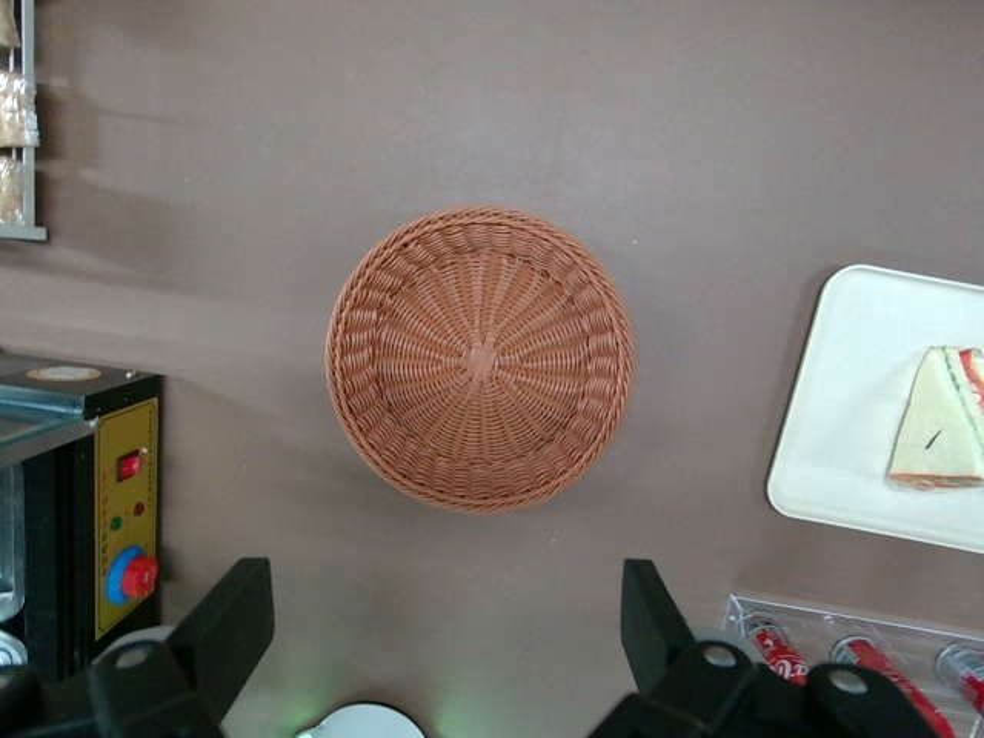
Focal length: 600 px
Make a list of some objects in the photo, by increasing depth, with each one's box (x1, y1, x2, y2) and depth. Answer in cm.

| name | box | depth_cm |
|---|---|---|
| black yellow machine | [0, 352, 161, 681] | 52.5 |
| sandwich | [887, 346, 984, 490] | 55.7 |
| white round object | [28, 366, 101, 381] | 58.7 |
| white rectangular tray | [767, 264, 984, 552] | 59.0 |
| round wicker basket | [326, 206, 635, 514] | 60.8 |
| clear plastic container | [724, 593, 984, 738] | 65.1 |

